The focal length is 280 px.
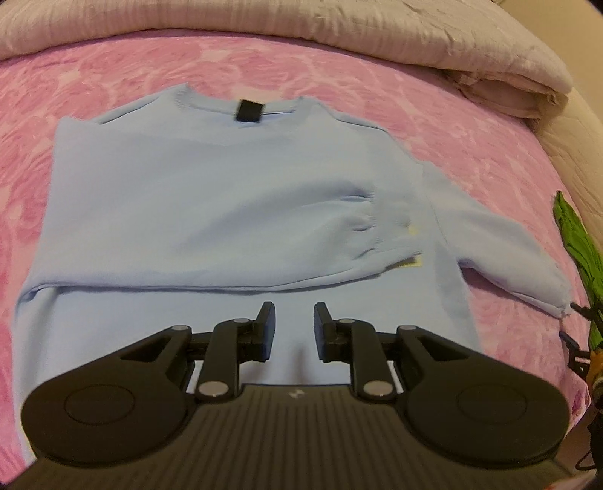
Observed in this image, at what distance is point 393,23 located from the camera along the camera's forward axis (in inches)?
15.88

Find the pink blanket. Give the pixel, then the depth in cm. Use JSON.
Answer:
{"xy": [470, 124], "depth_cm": 47.5}

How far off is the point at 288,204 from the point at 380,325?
14.4 cm

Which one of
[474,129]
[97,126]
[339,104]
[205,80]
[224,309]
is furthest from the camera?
[474,129]

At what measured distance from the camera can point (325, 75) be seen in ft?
1.31

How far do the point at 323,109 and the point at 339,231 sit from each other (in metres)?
0.19

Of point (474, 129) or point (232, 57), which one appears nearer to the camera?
point (232, 57)

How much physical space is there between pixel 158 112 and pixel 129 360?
12.16 inches

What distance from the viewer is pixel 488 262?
28.2 cm

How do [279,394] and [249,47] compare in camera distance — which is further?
[249,47]

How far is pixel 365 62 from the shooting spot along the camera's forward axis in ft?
1.50

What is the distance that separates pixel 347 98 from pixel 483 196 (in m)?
0.27

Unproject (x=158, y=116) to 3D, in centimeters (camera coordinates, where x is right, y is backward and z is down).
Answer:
(-16.4, -28.0, -15.3)

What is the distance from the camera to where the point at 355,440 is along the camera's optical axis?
4.5 cm

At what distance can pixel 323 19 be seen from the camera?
389 millimetres

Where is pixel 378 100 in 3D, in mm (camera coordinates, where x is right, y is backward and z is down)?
(136, -404, -236)

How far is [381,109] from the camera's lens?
1.296ft

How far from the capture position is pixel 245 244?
0.24 meters
